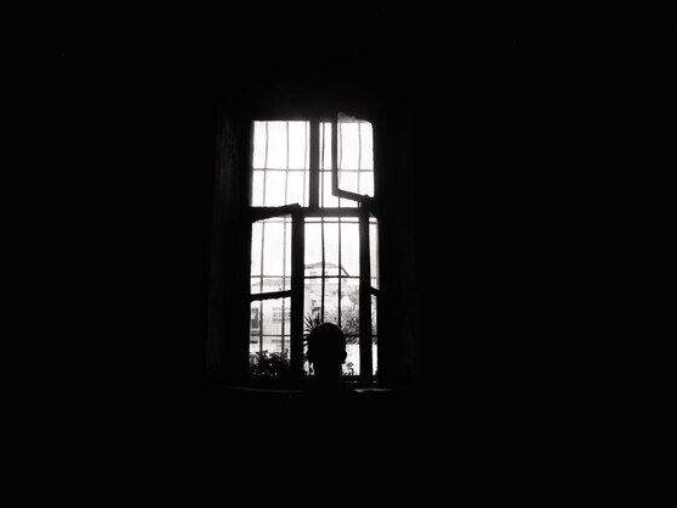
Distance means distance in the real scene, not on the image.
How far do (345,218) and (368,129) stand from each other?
2.09ft

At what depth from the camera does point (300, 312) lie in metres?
2.22

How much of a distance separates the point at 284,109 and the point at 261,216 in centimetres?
70

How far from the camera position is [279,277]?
8.74ft

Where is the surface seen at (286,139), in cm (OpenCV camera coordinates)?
(-34, -76, 290)

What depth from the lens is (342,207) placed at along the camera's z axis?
271cm

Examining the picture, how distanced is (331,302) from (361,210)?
57 centimetres

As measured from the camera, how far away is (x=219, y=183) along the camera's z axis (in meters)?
2.09

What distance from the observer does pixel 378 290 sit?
2454mm

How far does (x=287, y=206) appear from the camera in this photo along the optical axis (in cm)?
248

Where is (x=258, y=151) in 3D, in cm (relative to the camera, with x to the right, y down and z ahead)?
(-52, -67, 286)

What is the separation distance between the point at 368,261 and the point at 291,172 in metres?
0.89

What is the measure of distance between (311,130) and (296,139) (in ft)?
1.01

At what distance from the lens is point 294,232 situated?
239cm

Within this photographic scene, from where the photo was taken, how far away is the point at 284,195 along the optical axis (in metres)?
2.81

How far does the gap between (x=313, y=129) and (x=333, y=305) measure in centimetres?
106

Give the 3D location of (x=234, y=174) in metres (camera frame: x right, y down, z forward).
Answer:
(-0.60, -0.45, 2.51)

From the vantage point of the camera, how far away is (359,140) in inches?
113
